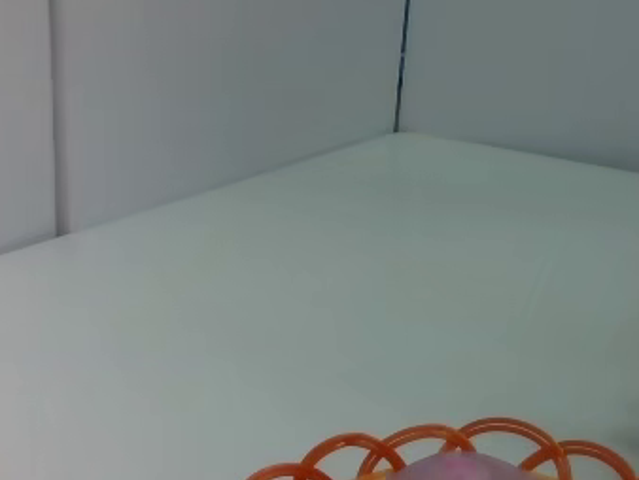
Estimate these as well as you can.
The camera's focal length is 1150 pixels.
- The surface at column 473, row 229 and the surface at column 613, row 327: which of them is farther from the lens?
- the surface at column 473, row 229
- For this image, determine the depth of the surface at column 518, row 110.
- approx. 0.821 meters
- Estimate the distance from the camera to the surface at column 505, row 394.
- approx. 0.456 meters
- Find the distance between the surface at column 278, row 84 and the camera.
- approx. 0.728 meters
